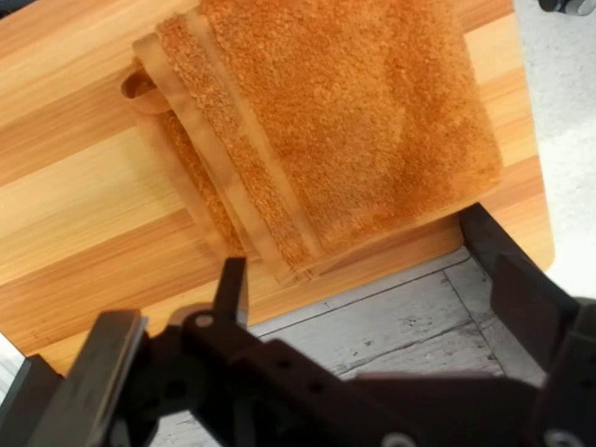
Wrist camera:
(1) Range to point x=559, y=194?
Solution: 79.4 centimetres
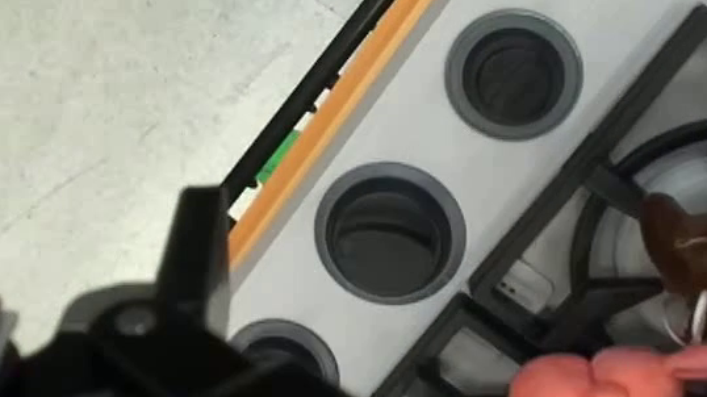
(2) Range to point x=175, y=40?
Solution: 98.5 centimetres
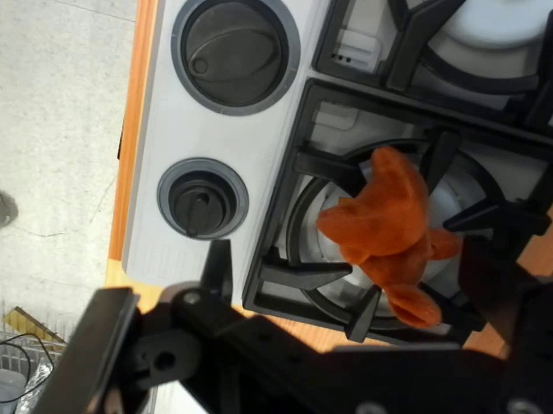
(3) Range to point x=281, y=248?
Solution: 23.4 centimetres
